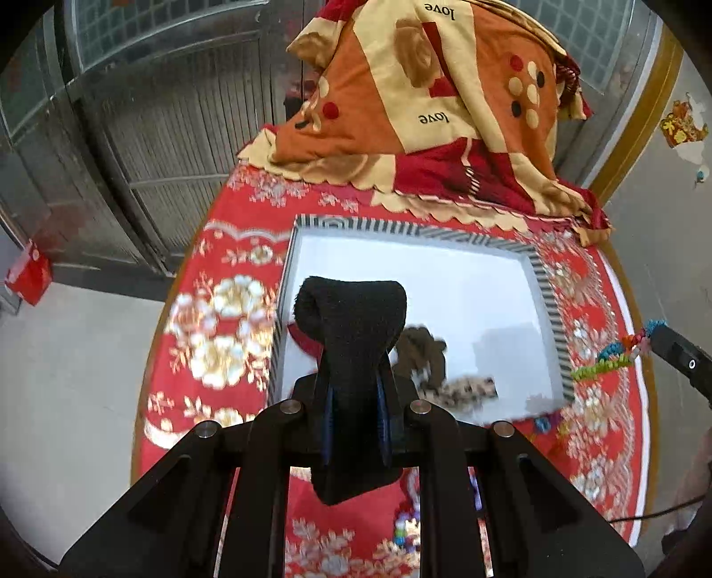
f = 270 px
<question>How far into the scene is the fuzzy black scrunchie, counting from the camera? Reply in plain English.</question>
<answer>Its depth is about 10.7 cm.</answer>
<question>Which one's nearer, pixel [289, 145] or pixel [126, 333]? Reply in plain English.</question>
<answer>Pixel [289, 145], it seems.</answer>
